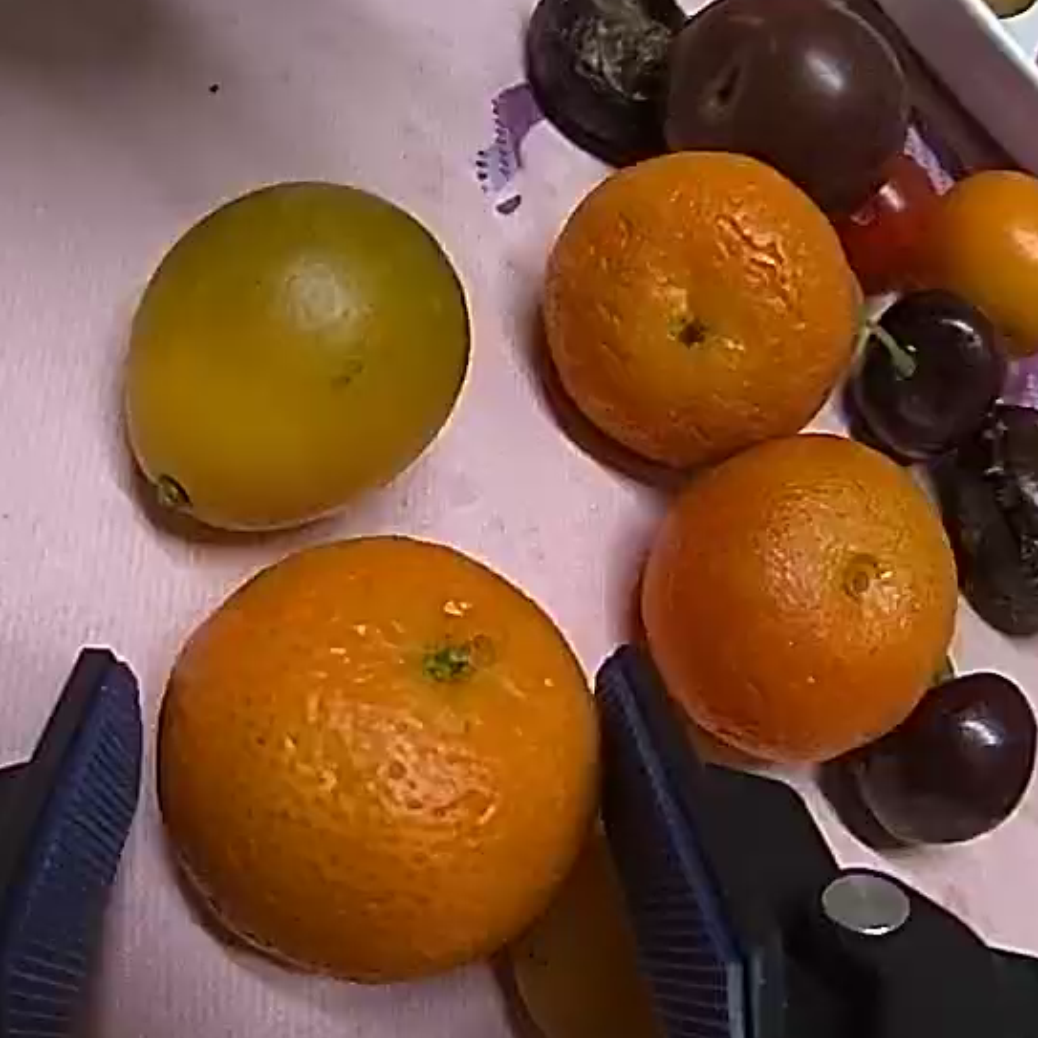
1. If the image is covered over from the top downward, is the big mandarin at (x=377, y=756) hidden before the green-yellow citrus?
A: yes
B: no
B
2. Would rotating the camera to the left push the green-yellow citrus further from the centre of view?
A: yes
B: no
B
